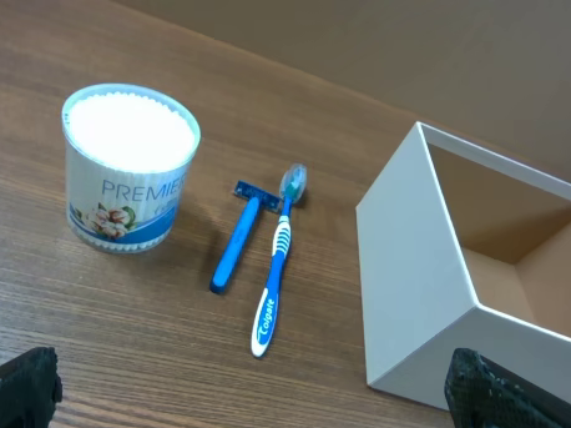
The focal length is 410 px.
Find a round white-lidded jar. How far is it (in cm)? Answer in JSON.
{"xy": [131, 130], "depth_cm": 24.1}
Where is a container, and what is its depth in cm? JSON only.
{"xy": [122, 204], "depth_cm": 24.0}
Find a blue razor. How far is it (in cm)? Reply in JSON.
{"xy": [261, 199], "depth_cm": 35.2}
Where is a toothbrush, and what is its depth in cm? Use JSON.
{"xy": [294, 180], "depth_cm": 36.3}
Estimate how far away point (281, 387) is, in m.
0.247
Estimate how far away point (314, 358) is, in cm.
26.9
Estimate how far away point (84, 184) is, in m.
0.233
